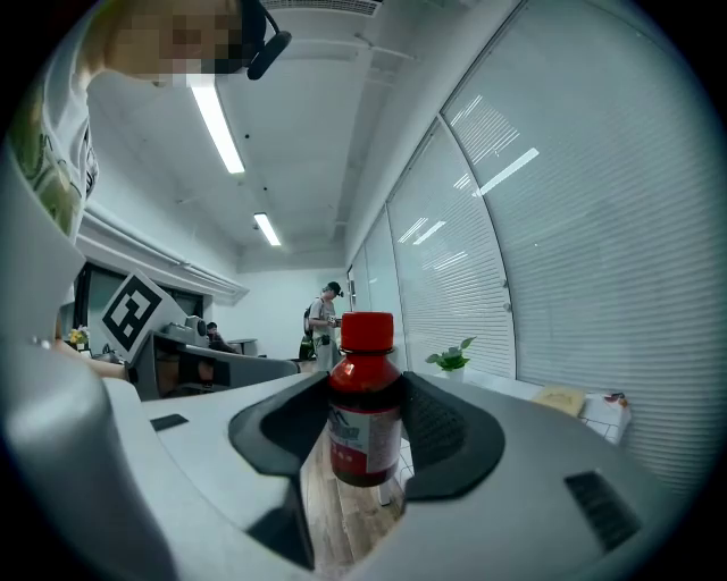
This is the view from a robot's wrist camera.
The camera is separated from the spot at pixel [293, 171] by 2.3 m.
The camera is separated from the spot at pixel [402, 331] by 1.7 m.
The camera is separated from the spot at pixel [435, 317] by 1.2 m.
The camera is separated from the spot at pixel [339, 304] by 4.6 m.
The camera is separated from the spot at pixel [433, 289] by 1.2 m.
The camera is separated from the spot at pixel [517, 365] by 0.6 m.
